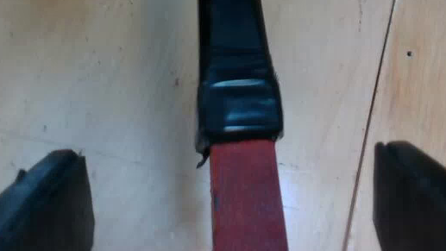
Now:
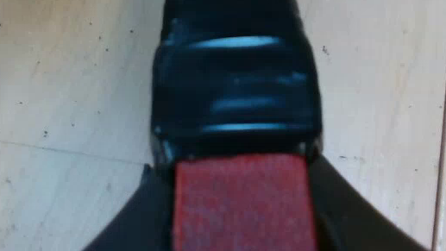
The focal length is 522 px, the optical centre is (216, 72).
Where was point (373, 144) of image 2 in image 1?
[307, 155]
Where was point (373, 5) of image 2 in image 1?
[319, 41]
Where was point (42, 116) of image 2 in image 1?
[43, 114]
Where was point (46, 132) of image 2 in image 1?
[45, 126]
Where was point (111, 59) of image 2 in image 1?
[102, 70]
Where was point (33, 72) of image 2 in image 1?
[37, 77]
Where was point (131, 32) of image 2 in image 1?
[120, 48]
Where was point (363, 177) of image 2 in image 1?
[296, 180]
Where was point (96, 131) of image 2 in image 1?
[86, 129]
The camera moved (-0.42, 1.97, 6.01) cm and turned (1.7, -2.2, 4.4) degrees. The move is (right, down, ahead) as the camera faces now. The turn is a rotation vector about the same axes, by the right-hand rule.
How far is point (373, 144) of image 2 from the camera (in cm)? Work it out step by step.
Match in image 1: (307, 155)
Lens distortion: small
Corrected for the turn = (307, 155) rotated by (-1.7, 2.2, -4.4) degrees = (335, 164)
Shift in x = 335 - 373 = -38 px
Pixels from centre = 335 - 216 = 119 px
Depth = (focal length · move right - pixels from centre · move ahead) / shift = (522 · (-0.42) - 119 · 6.01) / (-38) = (-219.24 - 715.19) / (-38) = -934.43 / (-38) = 24.6 cm
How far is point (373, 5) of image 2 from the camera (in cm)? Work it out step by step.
Match in image 1: (319, 41)
Lens distortion: small
Corrected for the turn = (319, 41) rotated by (-1.7, 2.2, -4.4) degrees = (338, 48)
Shift in y = 48 - 5 = 43 px
Pixels from centre = 48 - 72 = -24 px
Depth = (focal length · move down - pixels from centre · move ahead) / shift = (522 · 1.97 - (-24) · 6.01) / 43 = (1028.34 - (-144.24)) / 43 = 1172.58 / 43 = 27.3 cm
